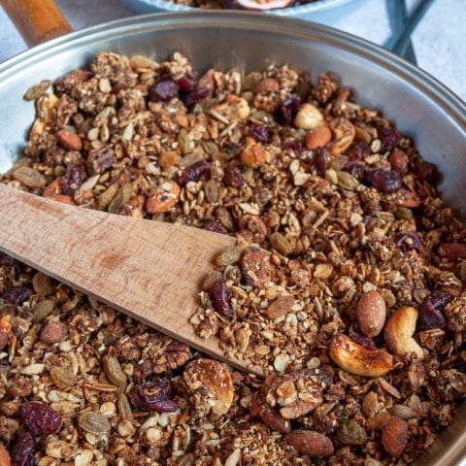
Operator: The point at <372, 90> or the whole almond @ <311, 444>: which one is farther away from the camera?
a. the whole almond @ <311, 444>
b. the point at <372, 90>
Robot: b.
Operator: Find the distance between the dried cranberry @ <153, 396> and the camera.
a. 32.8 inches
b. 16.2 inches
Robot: b.
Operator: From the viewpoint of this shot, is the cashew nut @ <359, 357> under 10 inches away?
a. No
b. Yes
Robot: a.
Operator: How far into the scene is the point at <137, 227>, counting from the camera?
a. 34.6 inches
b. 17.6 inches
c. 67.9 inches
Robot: b.
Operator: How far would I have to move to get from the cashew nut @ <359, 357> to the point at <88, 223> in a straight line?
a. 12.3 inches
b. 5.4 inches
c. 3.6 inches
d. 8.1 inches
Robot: b.
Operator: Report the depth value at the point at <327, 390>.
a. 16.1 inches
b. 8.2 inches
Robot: a.
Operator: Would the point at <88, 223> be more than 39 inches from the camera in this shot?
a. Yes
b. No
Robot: b.
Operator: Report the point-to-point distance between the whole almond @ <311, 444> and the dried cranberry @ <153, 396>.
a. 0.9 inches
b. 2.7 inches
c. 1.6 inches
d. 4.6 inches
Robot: b.
